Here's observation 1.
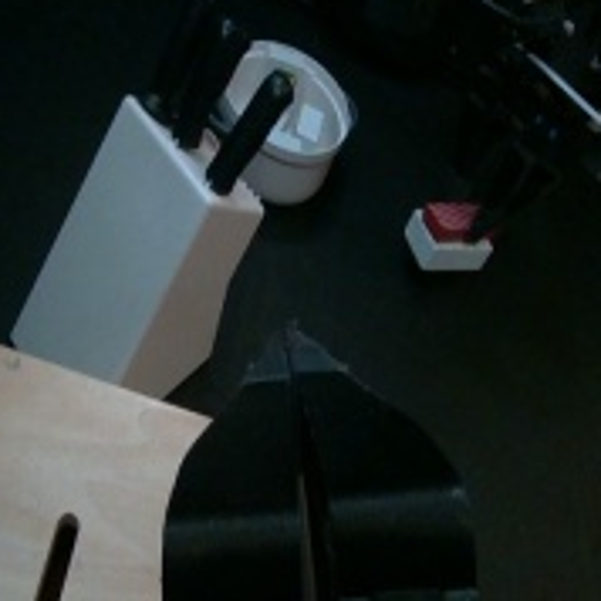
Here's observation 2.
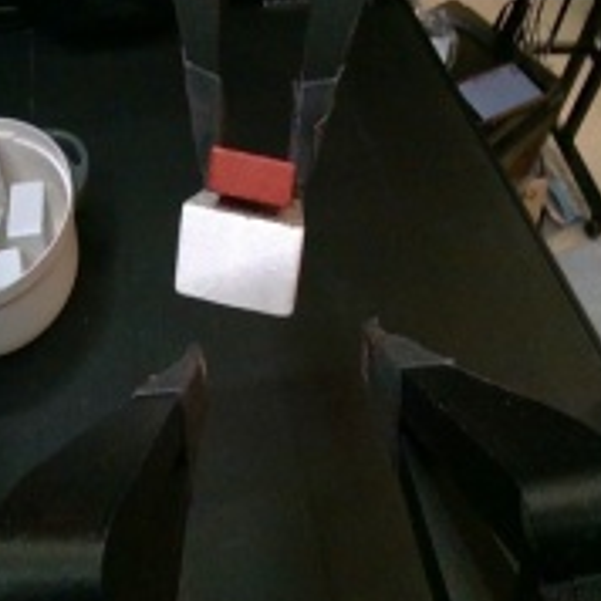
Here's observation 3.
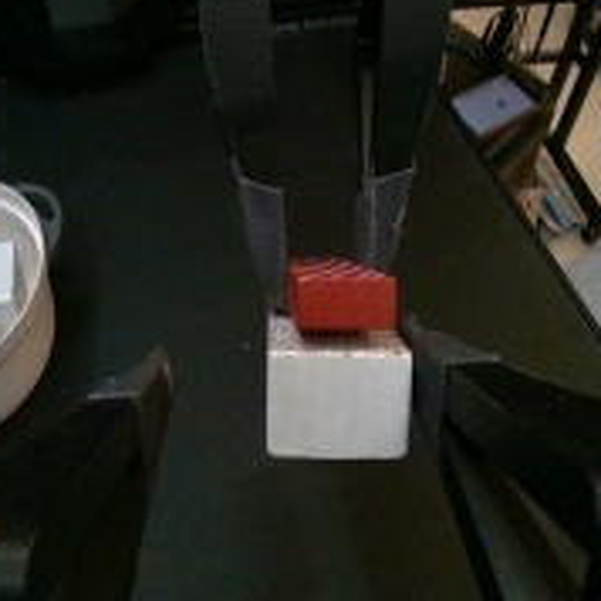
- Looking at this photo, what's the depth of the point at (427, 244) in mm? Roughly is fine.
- 413 millimeters
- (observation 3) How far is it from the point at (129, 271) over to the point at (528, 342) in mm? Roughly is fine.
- 281 millimeters
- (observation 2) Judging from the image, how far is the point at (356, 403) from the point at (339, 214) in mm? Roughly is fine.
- 129 millimeters
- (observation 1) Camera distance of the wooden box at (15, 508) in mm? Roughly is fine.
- 197 millimeters
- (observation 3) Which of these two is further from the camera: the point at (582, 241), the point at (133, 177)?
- The point at (582, 241)
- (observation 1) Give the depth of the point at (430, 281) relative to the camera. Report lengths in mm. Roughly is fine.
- 492 millimeters
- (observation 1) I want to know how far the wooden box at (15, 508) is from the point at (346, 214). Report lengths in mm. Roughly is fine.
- 356 millimeters
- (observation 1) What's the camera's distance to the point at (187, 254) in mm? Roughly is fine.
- 270 millimeters
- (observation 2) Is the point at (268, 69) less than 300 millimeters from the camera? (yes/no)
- No
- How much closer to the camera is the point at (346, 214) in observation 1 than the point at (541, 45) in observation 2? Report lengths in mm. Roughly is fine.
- 1089 millimeters
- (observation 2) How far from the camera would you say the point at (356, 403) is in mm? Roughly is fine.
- 349 millimeters
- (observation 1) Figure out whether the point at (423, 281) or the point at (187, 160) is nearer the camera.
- The point at (187, 160)
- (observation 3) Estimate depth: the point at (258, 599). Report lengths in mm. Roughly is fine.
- 272 millimeters
